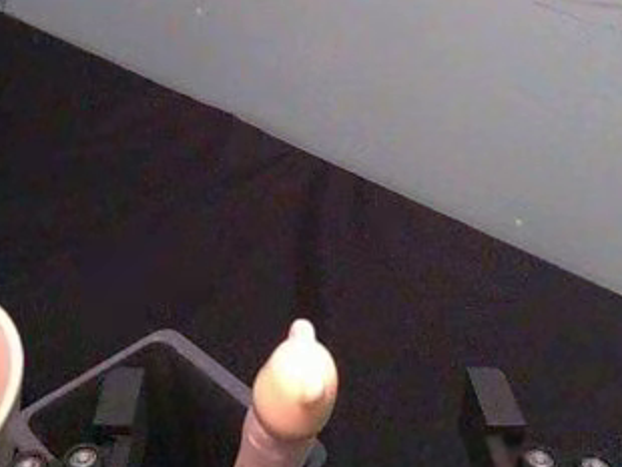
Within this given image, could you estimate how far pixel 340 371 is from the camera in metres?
0.389

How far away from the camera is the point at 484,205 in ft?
1.606

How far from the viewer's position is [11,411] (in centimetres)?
27.0

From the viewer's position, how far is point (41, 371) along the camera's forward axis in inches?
15.13

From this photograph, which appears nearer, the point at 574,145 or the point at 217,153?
the point at 574,145

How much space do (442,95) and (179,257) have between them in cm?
18.4

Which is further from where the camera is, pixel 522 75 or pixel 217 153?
pixel 217 153

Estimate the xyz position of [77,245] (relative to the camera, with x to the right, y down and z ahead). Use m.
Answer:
(-0.140, 0.007, 0.469)

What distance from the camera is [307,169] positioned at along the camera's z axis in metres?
0.543

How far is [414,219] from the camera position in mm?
494

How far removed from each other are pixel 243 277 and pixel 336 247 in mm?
60

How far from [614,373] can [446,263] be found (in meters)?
0.108

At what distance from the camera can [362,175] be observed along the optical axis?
54.9 centimetres

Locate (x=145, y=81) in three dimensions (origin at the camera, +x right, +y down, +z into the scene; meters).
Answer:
(-0.143, -0.132, 0.668)

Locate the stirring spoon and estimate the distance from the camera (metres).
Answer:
(275, 435), 0.172 metres

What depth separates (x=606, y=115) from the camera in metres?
0.410

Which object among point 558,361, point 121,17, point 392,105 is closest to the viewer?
point 558,361

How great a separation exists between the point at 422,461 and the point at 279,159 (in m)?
0.265
